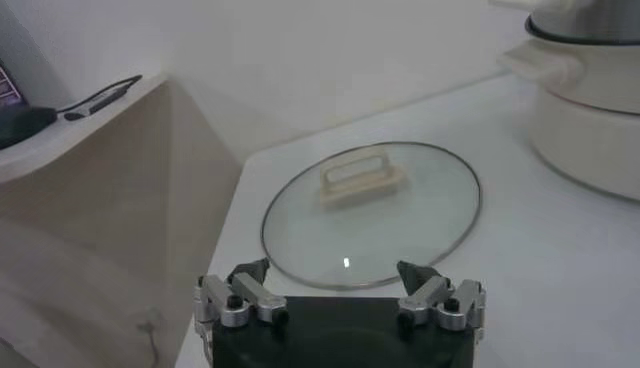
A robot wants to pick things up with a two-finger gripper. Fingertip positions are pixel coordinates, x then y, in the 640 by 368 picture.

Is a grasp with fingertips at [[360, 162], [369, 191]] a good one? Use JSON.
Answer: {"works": true}

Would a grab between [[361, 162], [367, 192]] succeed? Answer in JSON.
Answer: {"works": true}

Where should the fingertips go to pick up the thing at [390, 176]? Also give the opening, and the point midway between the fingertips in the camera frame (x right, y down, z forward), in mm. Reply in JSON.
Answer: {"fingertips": [[390, 156], [400, 184]], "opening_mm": 66, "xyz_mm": [91, -19, 405]}

